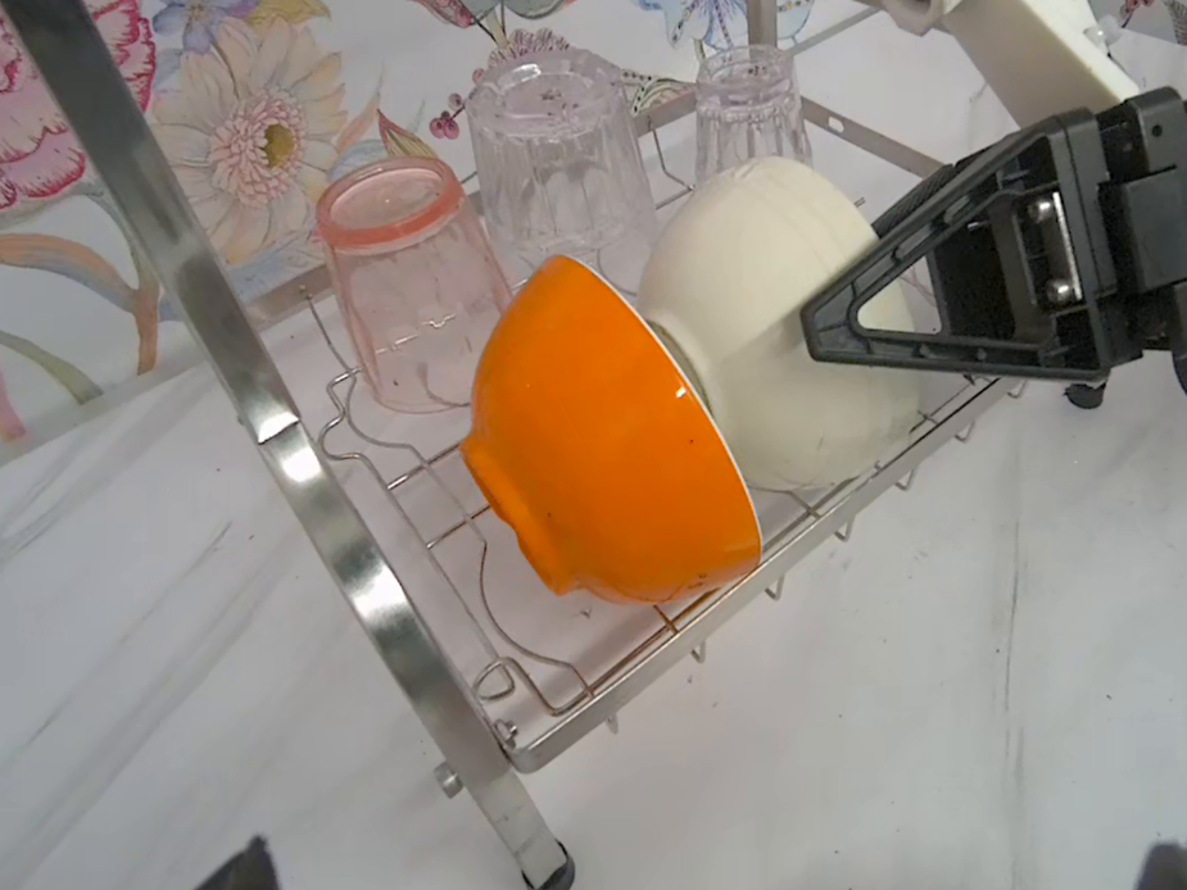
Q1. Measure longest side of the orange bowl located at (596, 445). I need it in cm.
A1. 9.7 centimetres

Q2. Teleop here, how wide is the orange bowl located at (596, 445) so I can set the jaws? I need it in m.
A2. 0.068 metres

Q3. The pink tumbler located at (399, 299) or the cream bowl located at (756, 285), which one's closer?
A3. the cream bowl

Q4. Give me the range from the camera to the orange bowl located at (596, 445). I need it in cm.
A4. 24.3 centimetres

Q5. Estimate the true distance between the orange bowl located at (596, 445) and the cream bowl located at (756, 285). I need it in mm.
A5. 72 millimetres

